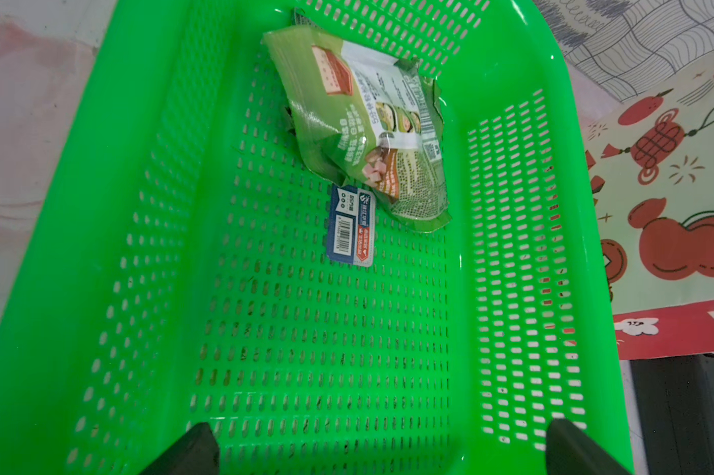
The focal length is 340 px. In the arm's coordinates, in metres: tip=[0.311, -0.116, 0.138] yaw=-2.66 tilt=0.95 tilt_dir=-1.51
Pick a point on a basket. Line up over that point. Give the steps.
Basket: at (379, 386)
Where the gripper would land: (277, 414)
Offset right in the image ≈ 0.065 m
Offset up in the image ≈ 0.014 m
Image right, in the arm's axes = (cos(yaw), sin(yaw)) = (cos(-2.66), sin(-2.66)) = (-0.886, -0.463)
Image up, in the arm's axes = (-sin(yaw), cos(yaw)) = (0.463, -0.886)
Move = offset right × image right + offset up × image up = 0.065 × (-0.886, -0.463) + 0.014 × (0.463, -0.886) = (-0.051, -0.042) m
New position = tip + move = (0.311, -0.116) + (-0.051, -0.042) = (0.260, -0.158) m
Distance to move = √((-0.051)² + (-0.042)²) = 0.066 m
Lined up before moving (within 0.02 m)? 0.066 ≥ 0.02, so no
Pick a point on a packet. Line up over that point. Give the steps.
Packet: at (363, 101)
Where the gripper would land: (277, 414)
Offset right in the image ≈ 0.014 m
Offset up in the image ≈ 0.155 m
Image right, in the arm's axes = (cos(yaw), sin(yaw)) = (cos(-2.66), sin(-2.66)) = (-0.886, -0.463)
Image up, in the arm's axes = (-sin(yaw), cos(yaw)) = (0.463, -0.886)
Move = offset right × image right + offset up × image up = 0.014 × (-0.886, -0.463) + 0.155 × (0.463, -0.886) = (0.059, -0.144) m
New position = tip + move = (0.311, -0.116) + (0.059, -0.144) = (0.370, -0.260) m
Distance to move = √(0.059² + (-0.144)²) = 0.156 m
Lined up before moving (within 0.02 m)? 0.156 ≥ 0.02, so no
